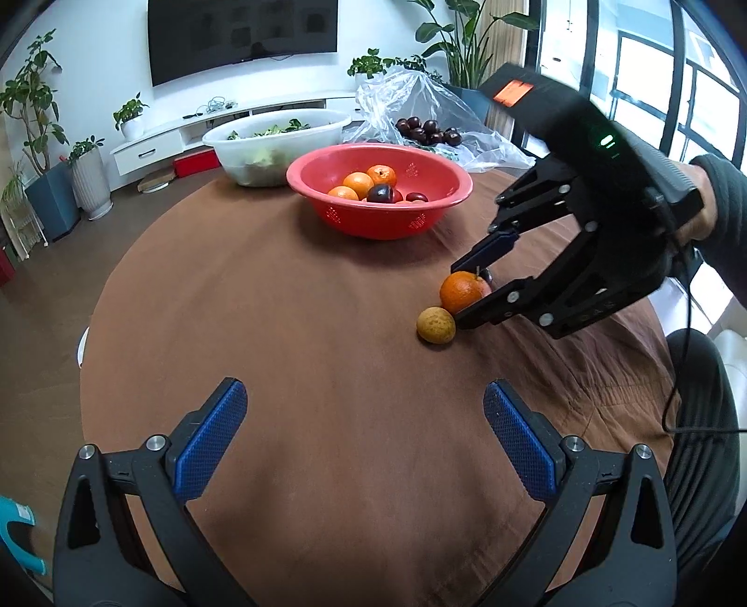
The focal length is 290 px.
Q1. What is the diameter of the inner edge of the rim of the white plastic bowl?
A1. approximately 22.0 cm

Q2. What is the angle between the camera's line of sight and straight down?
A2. approximately 43°

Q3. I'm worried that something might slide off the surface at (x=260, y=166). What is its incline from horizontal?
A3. approximately 75°

